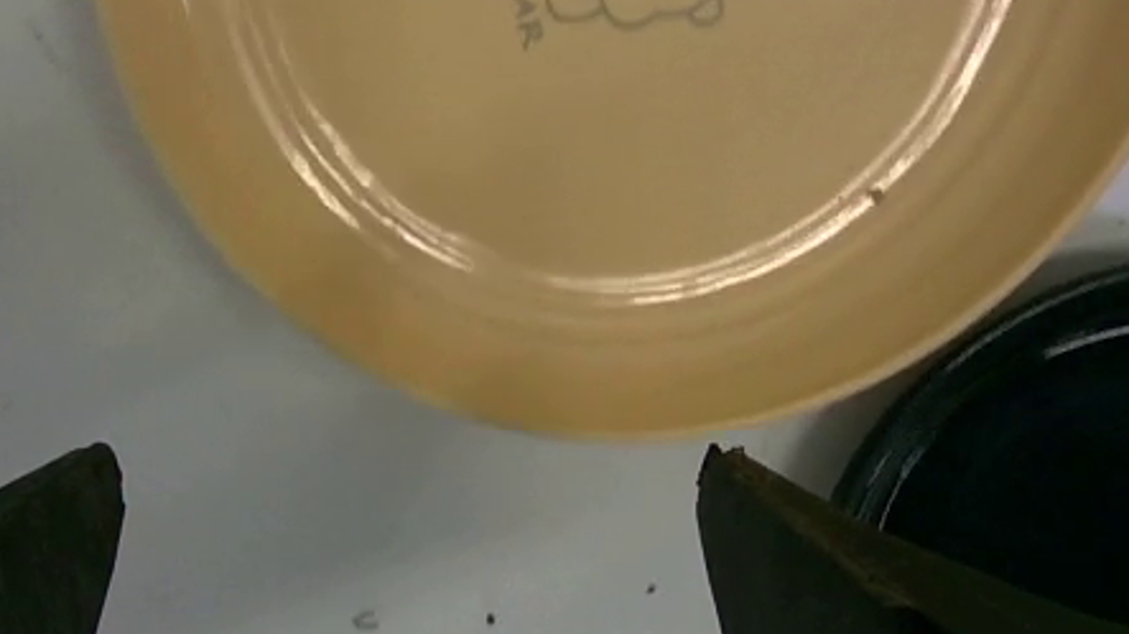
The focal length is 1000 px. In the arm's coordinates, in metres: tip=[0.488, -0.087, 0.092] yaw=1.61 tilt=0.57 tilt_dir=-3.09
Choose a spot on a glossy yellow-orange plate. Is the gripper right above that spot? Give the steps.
Glossy yellow-orange plate: pixel (646, 70)
Spot straight below the gripper: (418, 359)
Offset right in the image ≈ 0.046 m
Offset up in the image ≈ 0.055 m
Image right, in the arm's axes = (cos(yaw), sin(yaw)) = (cos(1.61), sin(1.61)) = (-0.039, 0.999)
Image up, in the arm's axes = (-sin(yaw), cos(yaw)) = (-0.999, -0.039)
Move = offset right × image right + offset up × image up = 0.046 × (-0.039, 0.999) + 0.055 × (-0.999, -0.039) = (-0.057, 0.044) m
Goal = tip + move = (0.488, -0.087) + (-0.057, 0.044) = (0.431, -0.043) m
Distance to move = √((-0.057)² + 0.044²) = 0.072 m
Lined up (within 0.02 m)? 0.072 ≥ 0.02, so no
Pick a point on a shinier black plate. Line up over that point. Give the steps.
Shinier black plate: pixel (1079, 426)
Spot straight below the gripper: (418, 359)
Offset right in the image ≈ 0.152 m
Offset up in the image ≈ -0.025 m
Image right, in the arm's axes = (cos(yaw), sin(yaw)) = (cos(1.61), sin(1.61)) = (-0.039, 0.999)
Image up, in the arm's axes = (-sin(yaw), cos(yaw)) = (-0.999, -0.039)
Move = offset right × image right + offset up × image up = 0.152 × (-0.039, 0.999) + (-0.025) × (-0.999, -0.039) = (0.019, 0.153) m
Goal = tip + move = (0.488, -0.087) + (0.019, 0.153) = (0.507, 0.066) m
Distance to move = √(0.019² + 0.153²) = 0.154 m
Lined up before the move (within 0.02 m)? 0.154 ≥ 0.02, so no
